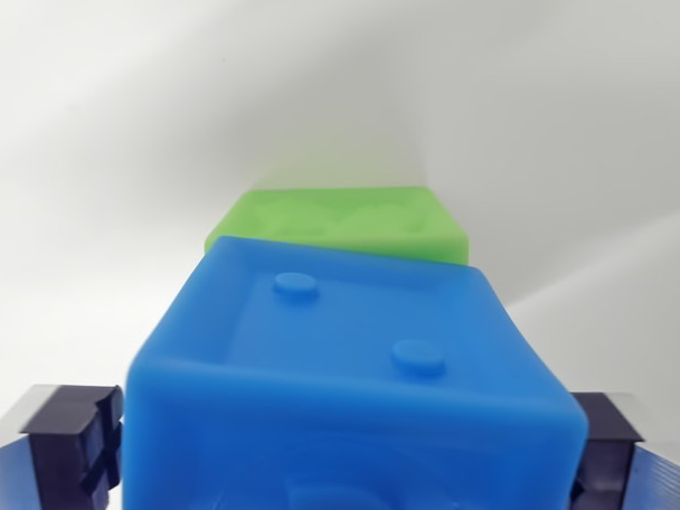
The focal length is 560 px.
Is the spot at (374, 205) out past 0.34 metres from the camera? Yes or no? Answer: No.
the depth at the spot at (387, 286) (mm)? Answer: 96 millimetres.
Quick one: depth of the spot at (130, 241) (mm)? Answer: 167 millimetres.
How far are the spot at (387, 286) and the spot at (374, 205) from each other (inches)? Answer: 2.1 inches.
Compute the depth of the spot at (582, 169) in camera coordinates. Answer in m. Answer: 0.160 metres.
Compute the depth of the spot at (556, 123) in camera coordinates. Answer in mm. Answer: 157 millimetres.
